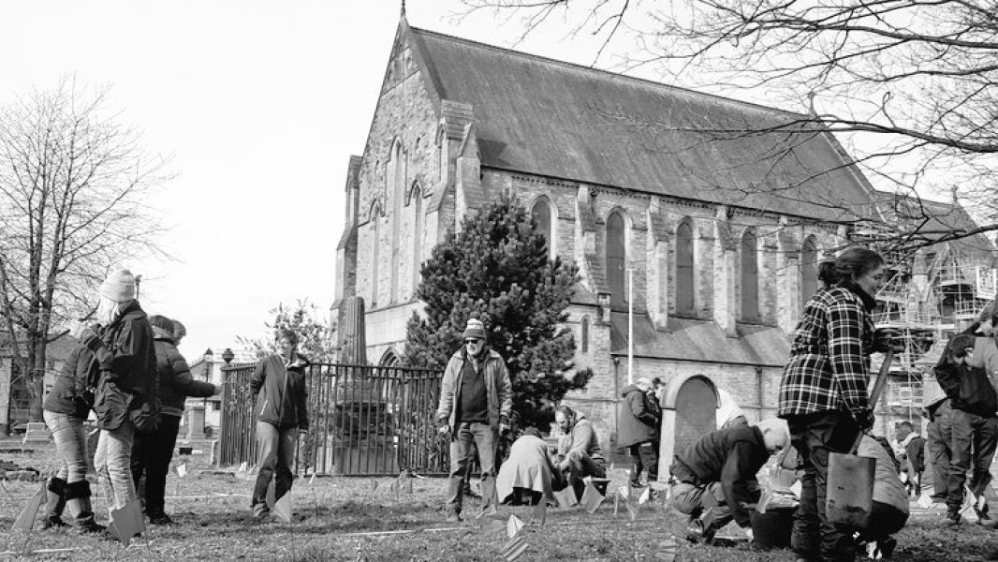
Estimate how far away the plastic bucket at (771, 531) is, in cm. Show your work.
Opposite edges: (751, 527), (793, 527)
Actual size ≈ 25.8 cm
Apparent size = 793 − 751 = 42 px
Focal length ≈ 1060 px
Depth = focal length × actual size / apparent size = 1060 × 25.8 / 42 = 651.1 cm
